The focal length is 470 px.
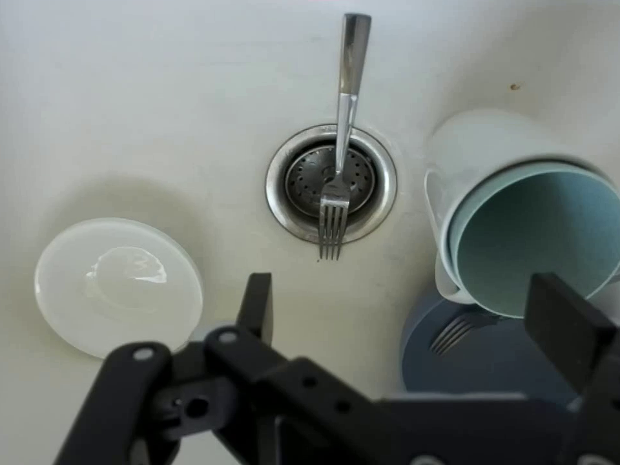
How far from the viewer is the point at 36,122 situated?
374 mm

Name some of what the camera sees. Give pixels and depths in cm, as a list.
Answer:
- cup (540,233): 30.1 cm
- drain (307,182): 40.7 cm

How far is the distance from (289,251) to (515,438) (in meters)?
0.357

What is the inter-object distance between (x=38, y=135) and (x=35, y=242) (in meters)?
0.095

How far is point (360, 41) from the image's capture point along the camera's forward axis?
0.349 metres

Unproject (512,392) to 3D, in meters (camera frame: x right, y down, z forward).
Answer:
(0.214, 0.169, 0.499)

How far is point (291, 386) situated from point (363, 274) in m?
0.363

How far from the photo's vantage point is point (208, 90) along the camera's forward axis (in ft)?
1.199

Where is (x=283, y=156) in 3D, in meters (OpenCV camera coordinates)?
(-0.022, -0.063, 0.393)

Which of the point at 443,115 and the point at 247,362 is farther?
the point at 443,115

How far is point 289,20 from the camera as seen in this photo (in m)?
0.342

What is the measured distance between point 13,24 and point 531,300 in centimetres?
38.2

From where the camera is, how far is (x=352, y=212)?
1.377 feet

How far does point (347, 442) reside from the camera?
7.5 cm

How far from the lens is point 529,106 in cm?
37.1

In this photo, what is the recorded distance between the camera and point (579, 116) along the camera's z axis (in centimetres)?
37.4

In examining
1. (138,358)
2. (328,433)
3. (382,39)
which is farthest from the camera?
(382,39)

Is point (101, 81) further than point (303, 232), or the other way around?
point (303, 232)
